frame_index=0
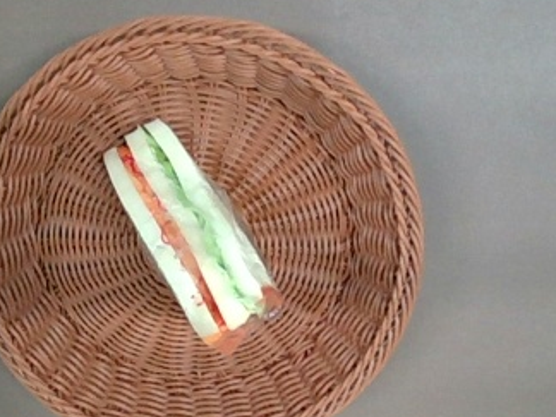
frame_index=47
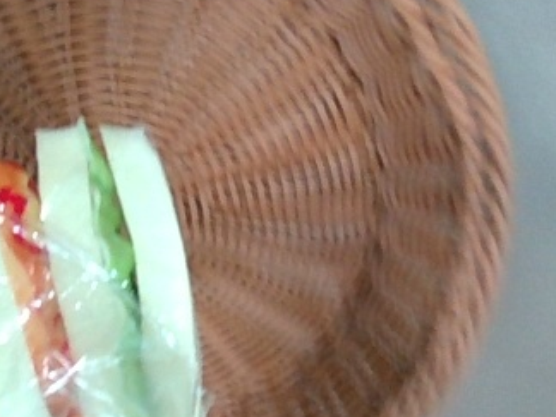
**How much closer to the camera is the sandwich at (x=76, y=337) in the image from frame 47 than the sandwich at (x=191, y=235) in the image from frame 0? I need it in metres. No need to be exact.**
0.24m

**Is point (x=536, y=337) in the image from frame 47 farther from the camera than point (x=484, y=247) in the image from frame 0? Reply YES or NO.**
NO

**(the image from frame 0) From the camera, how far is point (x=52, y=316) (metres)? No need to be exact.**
0.46m

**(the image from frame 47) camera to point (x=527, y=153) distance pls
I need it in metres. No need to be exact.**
0.29m

